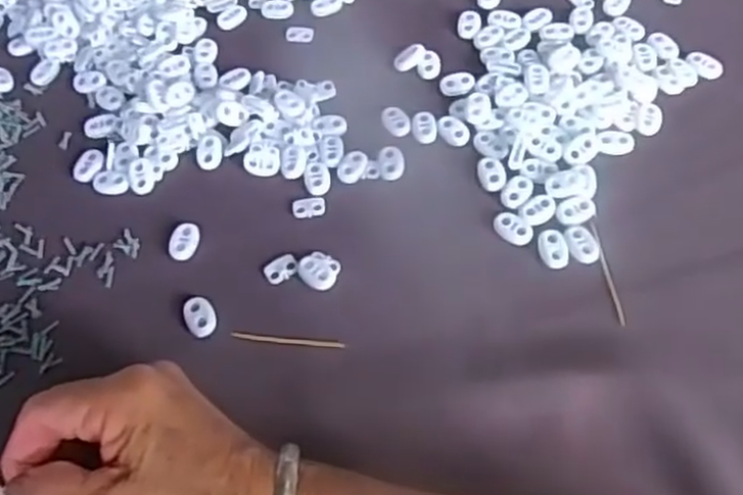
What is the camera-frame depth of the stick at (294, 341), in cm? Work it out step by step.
Edge pixels: (230, 335), (345, 346)
Actual span across the view ≈ 6.1 cm
Span in the image = √((345 − 230)² + (346 − 335)²) = 116 px
Focal length ≈ 760 px
Distance from the camera = focal length × actual span / span in the image = 760 × 6.1 / 116 = 40.0 cm
